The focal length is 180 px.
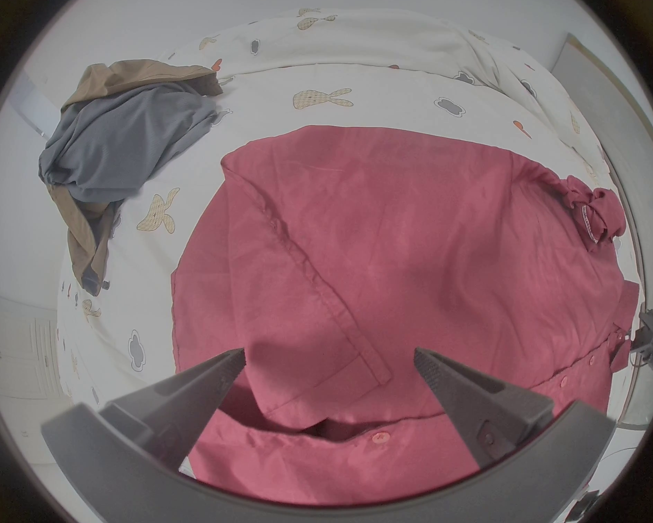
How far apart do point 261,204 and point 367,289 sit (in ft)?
0.341

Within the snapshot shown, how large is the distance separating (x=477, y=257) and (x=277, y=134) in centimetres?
22.9

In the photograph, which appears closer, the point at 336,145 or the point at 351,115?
the point at 336,145

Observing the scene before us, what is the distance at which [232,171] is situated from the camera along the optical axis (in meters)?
0.145

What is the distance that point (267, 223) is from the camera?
13.2cm

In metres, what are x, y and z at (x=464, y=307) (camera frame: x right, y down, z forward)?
(0.095, 0.031, 0.103)

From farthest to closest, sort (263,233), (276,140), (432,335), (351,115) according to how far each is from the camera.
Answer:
(351,115) → (276,140) → (263,233) → (432,335)

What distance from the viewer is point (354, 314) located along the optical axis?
0.110 meters

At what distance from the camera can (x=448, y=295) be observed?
107 mm

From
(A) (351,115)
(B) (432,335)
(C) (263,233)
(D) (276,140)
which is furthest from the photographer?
(A) (351,115)

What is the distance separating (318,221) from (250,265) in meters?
0.059

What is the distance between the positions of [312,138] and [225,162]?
0.087 m

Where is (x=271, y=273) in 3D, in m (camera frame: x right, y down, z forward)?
(-0.038, 0.008, 0.121)

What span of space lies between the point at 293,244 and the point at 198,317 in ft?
0.302

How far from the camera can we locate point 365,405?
0.297ft

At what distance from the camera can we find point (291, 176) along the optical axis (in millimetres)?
141

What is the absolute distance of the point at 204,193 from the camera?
0.165 meters

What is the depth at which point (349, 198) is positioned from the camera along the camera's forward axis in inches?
5.16

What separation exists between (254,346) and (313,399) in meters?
0.052

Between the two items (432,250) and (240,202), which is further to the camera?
(240,202)

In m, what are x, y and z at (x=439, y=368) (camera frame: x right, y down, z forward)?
(0.050, 0.047, 0.064)

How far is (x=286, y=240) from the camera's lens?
127 millimetres

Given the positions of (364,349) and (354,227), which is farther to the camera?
(354,227)
